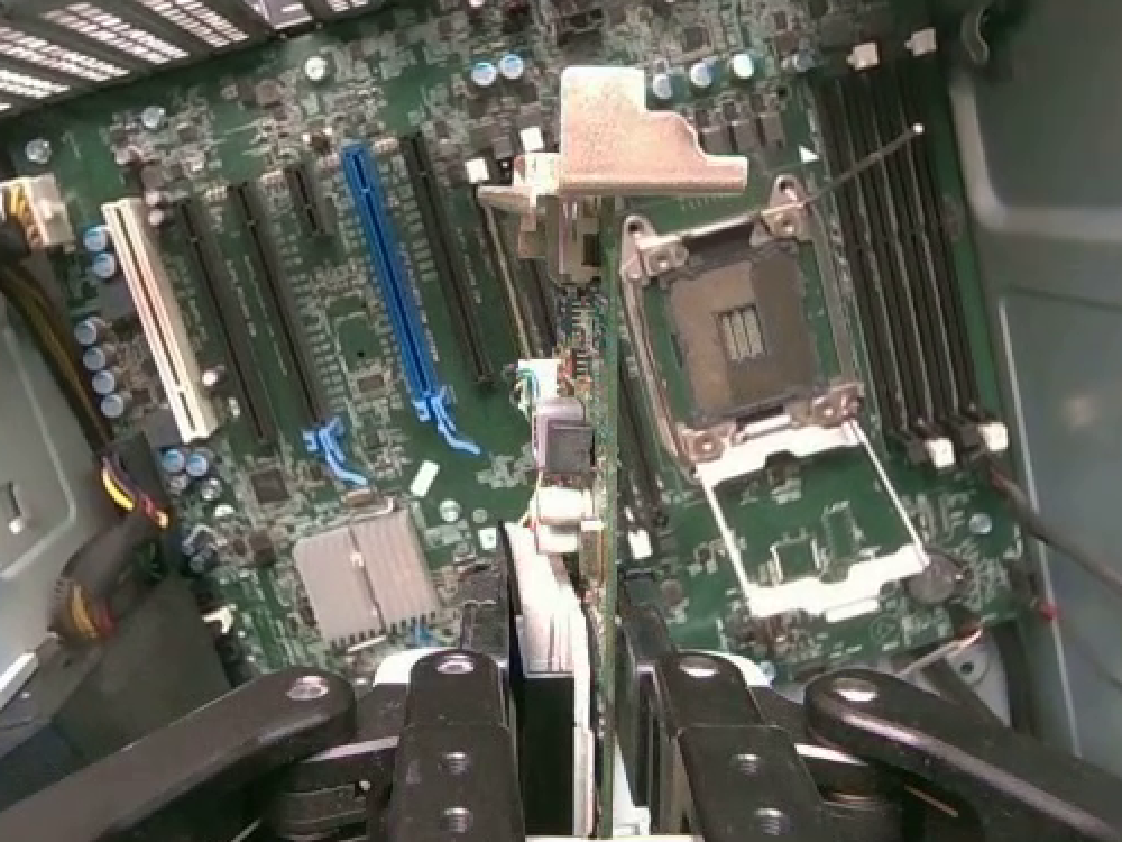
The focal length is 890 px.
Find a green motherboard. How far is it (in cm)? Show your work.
Location: (746, 7)
Opposite edges: (107, 409), (960, 212)
Apparent size = √((960 − 107)² + (409 − 212)²) = 875 px
Physical size ≈ 31.5 cm
Depth = focal length × physical size / apparent size = 890 × 31.5 / 875 = 32.0 cm
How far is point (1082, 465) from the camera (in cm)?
29.8
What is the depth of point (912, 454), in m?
0.320
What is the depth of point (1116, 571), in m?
0.295
